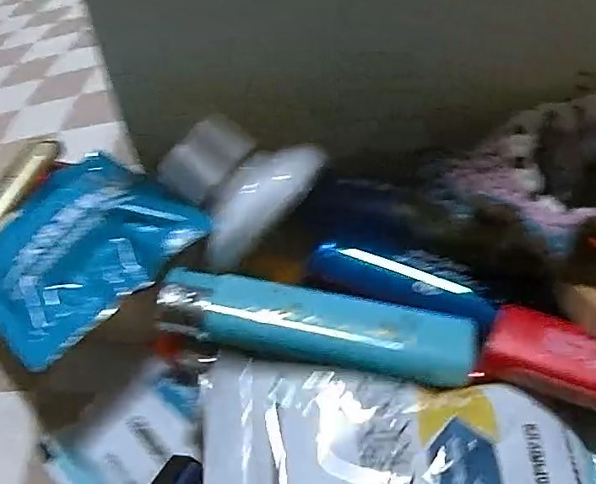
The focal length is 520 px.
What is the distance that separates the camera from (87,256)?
5.30 inches

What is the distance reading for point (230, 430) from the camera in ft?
0.359

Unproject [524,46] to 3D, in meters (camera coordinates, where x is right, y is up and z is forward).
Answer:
(0.065, 0.061, 0.138)

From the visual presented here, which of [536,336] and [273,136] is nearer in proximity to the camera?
[536,336]

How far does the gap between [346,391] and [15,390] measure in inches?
4.17

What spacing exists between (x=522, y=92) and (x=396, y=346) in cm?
9.3

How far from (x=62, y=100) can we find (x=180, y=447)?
9.17 inches

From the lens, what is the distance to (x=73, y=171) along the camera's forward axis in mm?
160

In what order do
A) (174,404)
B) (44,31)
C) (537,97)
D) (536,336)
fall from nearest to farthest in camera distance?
1. (536,336)
2. (174,404)
3. (537,97)
4. (44,31)

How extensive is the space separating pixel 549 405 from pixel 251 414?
0.228 feet

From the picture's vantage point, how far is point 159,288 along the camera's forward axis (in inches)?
5.44

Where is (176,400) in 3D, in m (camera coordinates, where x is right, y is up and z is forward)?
(-0.033, -0.041, 0.131)

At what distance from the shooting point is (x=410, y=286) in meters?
0.135

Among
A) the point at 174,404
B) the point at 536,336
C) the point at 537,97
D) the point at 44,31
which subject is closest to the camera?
the point at 536,336

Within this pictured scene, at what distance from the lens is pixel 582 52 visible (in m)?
0.137

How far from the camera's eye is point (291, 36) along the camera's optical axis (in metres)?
0.140

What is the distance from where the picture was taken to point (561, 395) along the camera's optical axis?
105 mm

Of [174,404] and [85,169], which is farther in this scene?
[85,169]

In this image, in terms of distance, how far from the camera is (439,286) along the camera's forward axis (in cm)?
13.4

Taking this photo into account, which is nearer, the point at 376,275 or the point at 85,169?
the point at 376,275

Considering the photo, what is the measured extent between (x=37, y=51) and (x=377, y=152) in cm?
30.6

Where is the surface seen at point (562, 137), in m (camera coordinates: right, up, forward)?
(0.080, 0.035, 0.144)
